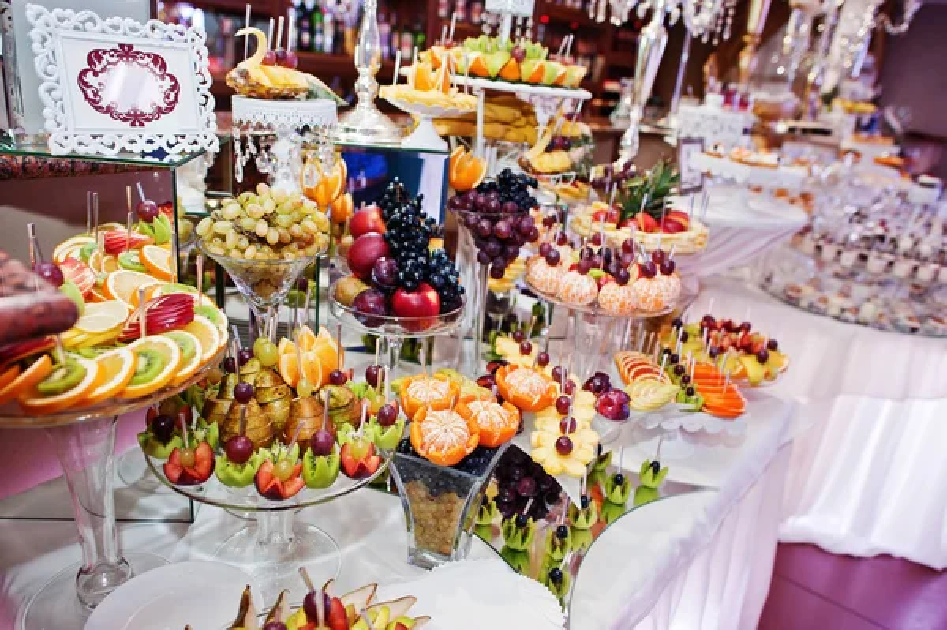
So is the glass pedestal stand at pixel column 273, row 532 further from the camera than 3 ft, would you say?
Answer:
Yes.
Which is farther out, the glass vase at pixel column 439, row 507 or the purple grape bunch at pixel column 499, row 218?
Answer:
The purple grape bunch.
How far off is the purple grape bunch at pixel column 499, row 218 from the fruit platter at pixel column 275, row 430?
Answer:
1.7 ft.
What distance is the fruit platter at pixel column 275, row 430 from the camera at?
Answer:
3.6 ft.
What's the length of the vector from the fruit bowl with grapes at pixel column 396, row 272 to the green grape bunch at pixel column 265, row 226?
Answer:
0.6 ft.
